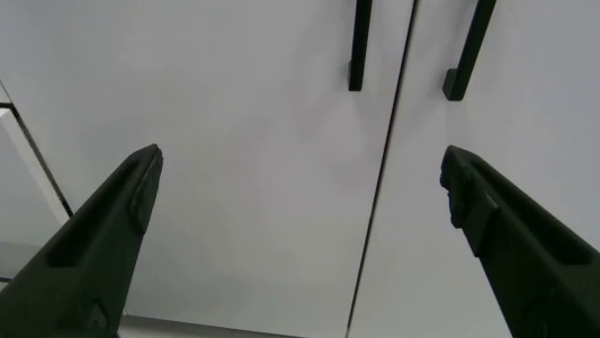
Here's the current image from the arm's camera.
Report the depth value at the cabinet doors seen at 258,132.
About 38.9 centimetres
Less than 30 centimetres from the camera: is that where the spot at pixel 419,147 is?
No
is the spot at pixel 312,39 closer than 43 centimetres to the camera
Yes
Determine the distance from the cabinet doors seen at 258,132 to the spot at pixel 315,135.
About 6.1 centimetres
From where the camera stands, is the spot at pixel 226,256 or the spot at pixel 139,79 closer?
The spot at pixel 139,79
